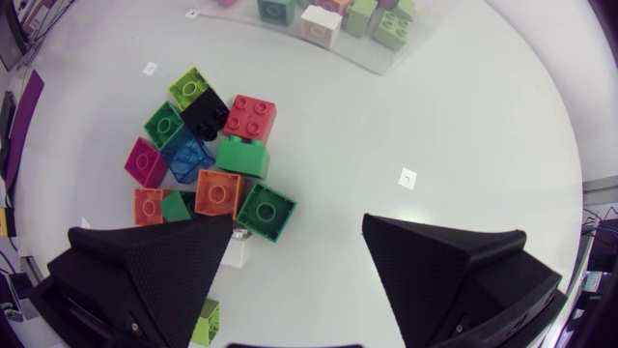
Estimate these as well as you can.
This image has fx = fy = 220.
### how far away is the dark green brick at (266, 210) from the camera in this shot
0.149 m

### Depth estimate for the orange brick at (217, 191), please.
0.150 m

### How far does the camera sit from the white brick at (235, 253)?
0.130 m

